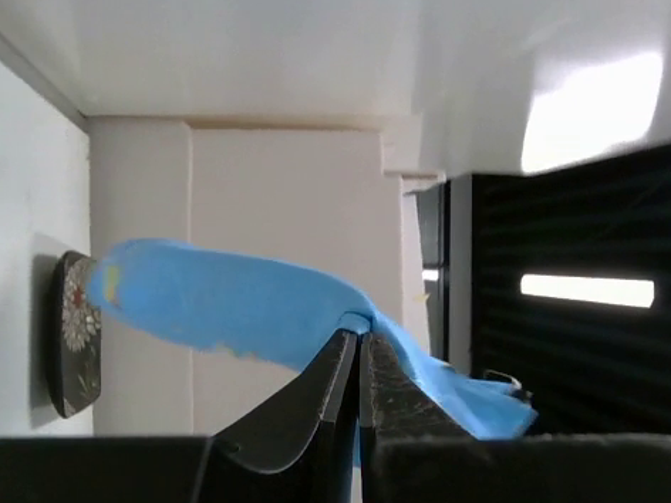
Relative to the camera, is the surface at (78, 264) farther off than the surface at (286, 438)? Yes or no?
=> yes
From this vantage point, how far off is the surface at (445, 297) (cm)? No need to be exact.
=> 544 cm
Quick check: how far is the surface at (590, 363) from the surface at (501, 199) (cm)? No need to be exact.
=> 185 cm
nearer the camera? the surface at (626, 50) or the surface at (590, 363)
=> the surface at (626, 50)
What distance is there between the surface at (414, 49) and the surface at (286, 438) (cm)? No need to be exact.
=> 61 cm
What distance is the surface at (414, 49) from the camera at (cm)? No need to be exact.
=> 63 cm
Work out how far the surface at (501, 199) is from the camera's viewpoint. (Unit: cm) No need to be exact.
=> 521 cm
